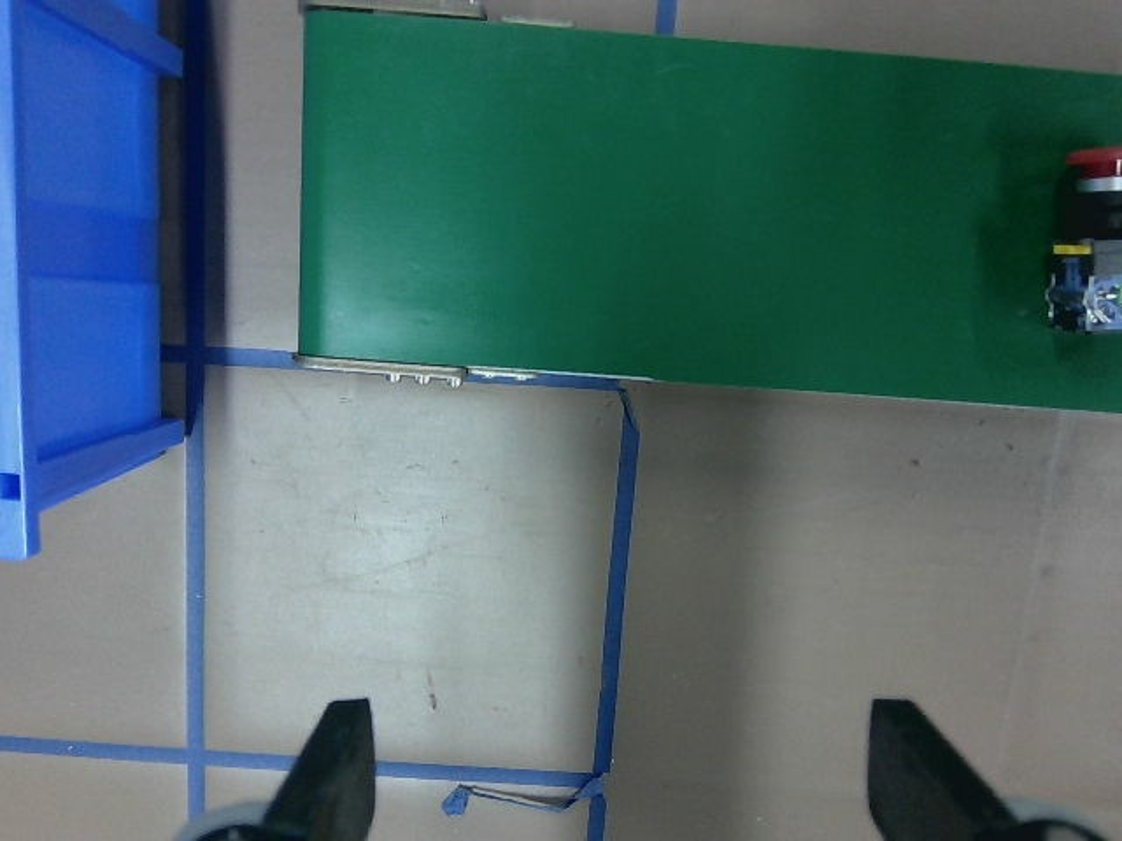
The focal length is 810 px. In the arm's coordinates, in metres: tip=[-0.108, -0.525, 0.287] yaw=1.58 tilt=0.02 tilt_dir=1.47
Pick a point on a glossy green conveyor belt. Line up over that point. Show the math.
Glossy green conveyor belt: pixel (539, 200)
Where the gripper would land: (583, 465)
Offset right in the picture: about -0.020 m
Offset up in the picture: about 0.134 m
Picture right, in the arm's axes = (cos(yaw), sin(yaw)) = (cos(1.58), sin(1.58)) = (-0.009, 1.000)
Picture up, in the arm's axes = (-sin(yaw), cos(yaw)) = (-1.000, -0.009)
Move = offset right * picture right + offset up * picture up = -0.020 * (-0.009, 1.000) + 0.134 * (-1.000, -0.009) = (-0.134, -0.021) m
Target = tip + move = (-0.108, -0.525) + (-0.134, -0.021) = (-0.242, -0.546) m
Length of the move = sqrt((-0.134)^2 + (-0.021)^2) = 0.136 m
Lined up already (within 0.02 m)? 0.136 >= 0.02, so no
